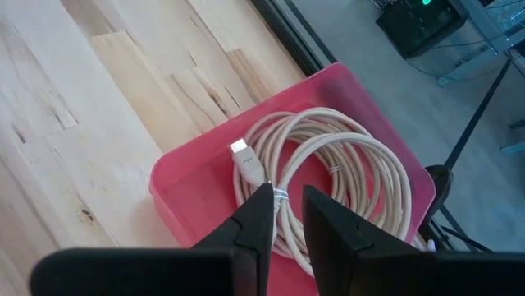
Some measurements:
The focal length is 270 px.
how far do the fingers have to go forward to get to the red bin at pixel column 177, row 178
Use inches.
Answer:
4in
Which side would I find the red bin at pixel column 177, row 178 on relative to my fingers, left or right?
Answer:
left
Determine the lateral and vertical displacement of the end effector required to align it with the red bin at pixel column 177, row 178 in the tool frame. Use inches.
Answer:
left 3in / down 2in
